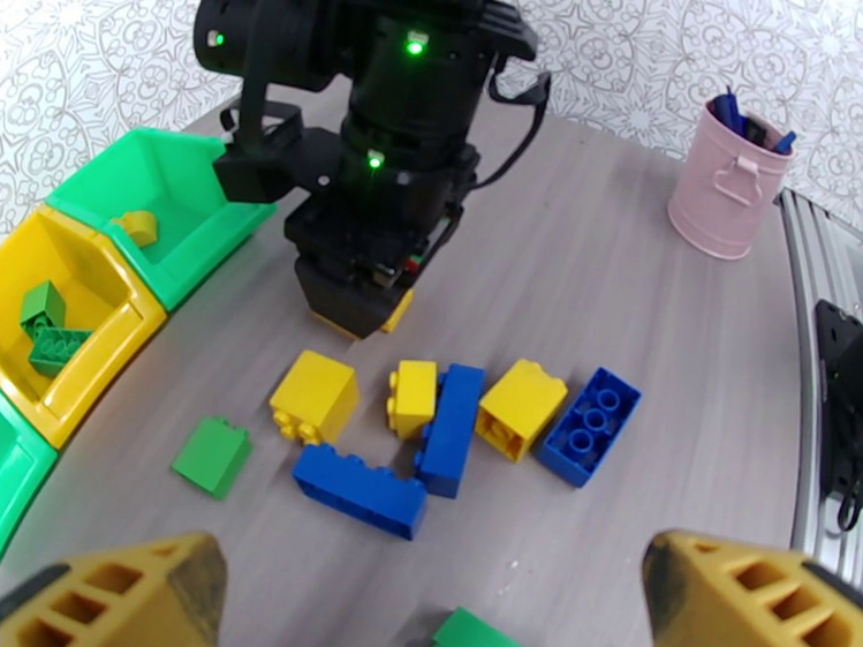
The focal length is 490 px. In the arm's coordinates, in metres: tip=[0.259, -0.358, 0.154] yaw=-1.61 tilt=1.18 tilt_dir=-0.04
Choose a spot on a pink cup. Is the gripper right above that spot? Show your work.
Pink cup: pixel (721, 179)
Going straight down, the gripper lands at: (426, 628)
Error right in the image ≈ 0.237 m
Error up in the image ≈ 0.270 m
Image right, in the arm's axes = (cos(yaw), sin(yaw)) = (cos(-1.61), sin(-1.61)) = (-0.039, -0.999)
Image up, in the arm's axes = (-sin(yaw), cos(yaw)) = (0.999, -0.039)
Move = error right × image right + error up × image up = 0.237 × (-0.039, -0.999) + 0.270 × (0.999, -0.039) = (0.260, -0.247) m
New position = tip + move = (0.259, -0.358) + (0.260, -0.247) = (0.519, -0.605) m
Length of the move = √(0.260² + (-0.247)²) = 0.359 m
Lined up (within 0.02 m)? 0.359 ≥ 0.02, so no
